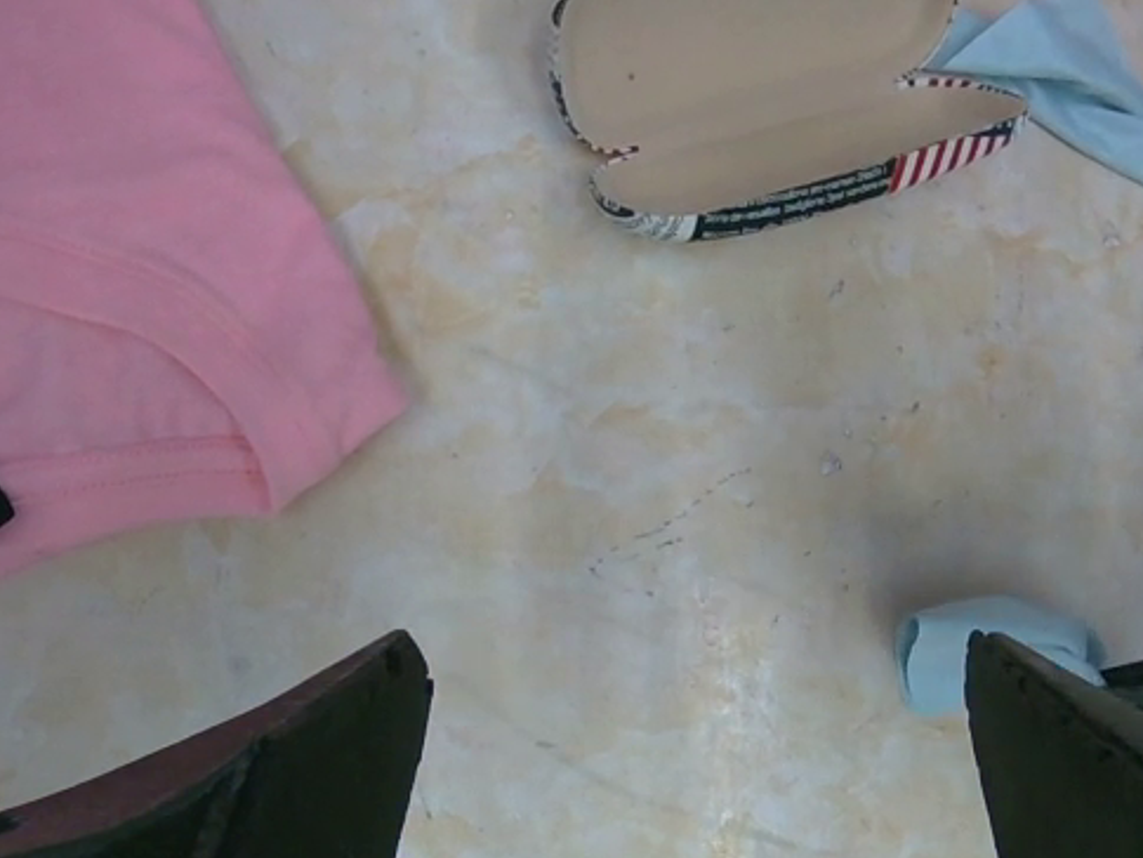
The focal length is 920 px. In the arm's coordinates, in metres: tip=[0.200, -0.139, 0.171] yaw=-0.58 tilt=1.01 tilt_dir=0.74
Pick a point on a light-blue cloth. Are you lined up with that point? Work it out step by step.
Light-blue cloth: at (1052, 53)
Where the gripper would land if lowered straight down: (524, 640)
Offset right in the image ≈ 0.196 m
Offset up in the image ≈ 0.224 m
Image right, in the arm's axes = (cos(yaw), sin(yaw)) = (cos(-0.58), sin(-0.58)) = (0.836, -0.548)
Image up, in the arm's axes = (-sin(yaw), cos(yaw)) = (0.548, 0.836)
Move = offset right × image right + offset up × image up = 0.196 × (0.836, -0.548) + 0.224 × (0.548, 0.836) = (0.287, 0.080) m
Target = tip + move = (0.200, -0.139) + (0.287, 0.080) = (0.487, -0.059) m
Distance to move = √(0.287² + 0.080²) = 0.298 m
Lined up (within 0.02 m)? 0.298 ≥ 0.02, so no
